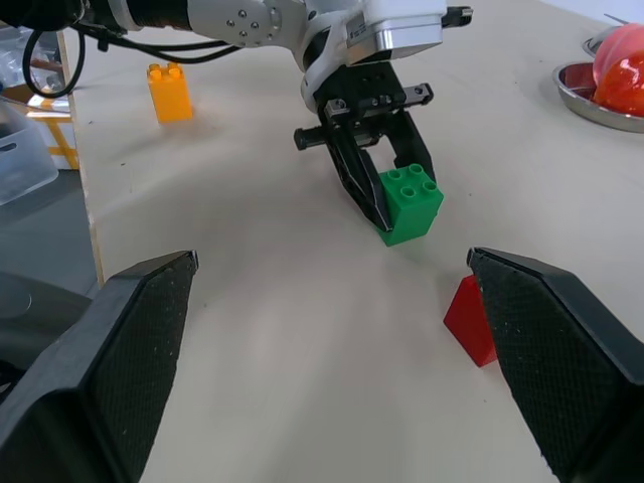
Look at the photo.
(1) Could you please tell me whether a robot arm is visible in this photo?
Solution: Yes, a robot arm is visible at the top of the photo.
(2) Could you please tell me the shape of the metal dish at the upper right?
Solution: The metal dish appears to be round.
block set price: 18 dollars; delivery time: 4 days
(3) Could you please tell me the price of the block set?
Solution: The block set costs 18 dollars.
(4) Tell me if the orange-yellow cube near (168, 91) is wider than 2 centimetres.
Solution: Yes.
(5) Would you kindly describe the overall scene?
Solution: A white and black robot arm is holding a green block over a pale tabletop, with an orange block and a red block also on the table. A metal dish with red and pink items sits at the upper right. Dark gripper fingers reach in from the left and right edges of the view.
